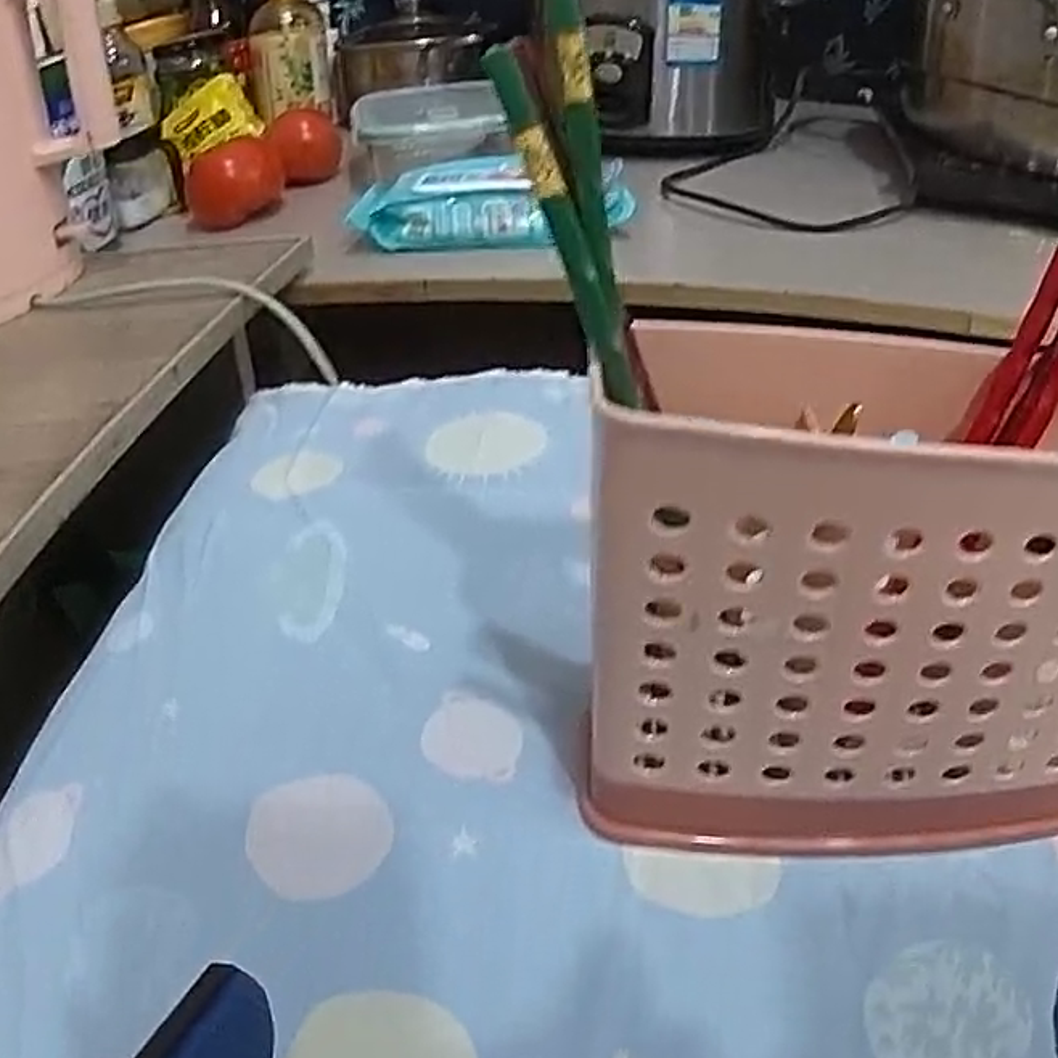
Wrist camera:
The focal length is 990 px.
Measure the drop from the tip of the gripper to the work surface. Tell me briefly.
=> The tips are 14.0 cm up.
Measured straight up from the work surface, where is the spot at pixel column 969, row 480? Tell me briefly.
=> It's 13.5 cm up.
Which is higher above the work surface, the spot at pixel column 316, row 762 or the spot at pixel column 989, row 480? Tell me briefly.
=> It's the spot at pixel column 989, row 480.
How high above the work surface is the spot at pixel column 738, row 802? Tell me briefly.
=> Its height is 1.8 cm.
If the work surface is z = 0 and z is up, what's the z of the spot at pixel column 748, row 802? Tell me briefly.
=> Its height is 1.8 cm.
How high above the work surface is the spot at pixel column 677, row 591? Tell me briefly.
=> Its height is 9.5 cm.
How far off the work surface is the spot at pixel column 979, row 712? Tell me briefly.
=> Its height is 5.5 cm.
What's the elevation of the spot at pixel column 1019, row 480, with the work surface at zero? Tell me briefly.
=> It's 13.6 cm up.
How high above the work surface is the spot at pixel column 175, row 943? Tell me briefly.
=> It's 0.0 cm up.
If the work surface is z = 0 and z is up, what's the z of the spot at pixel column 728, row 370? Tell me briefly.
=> It's 12.8 cm up.
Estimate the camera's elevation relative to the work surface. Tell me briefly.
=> It's 25.7 cm up.
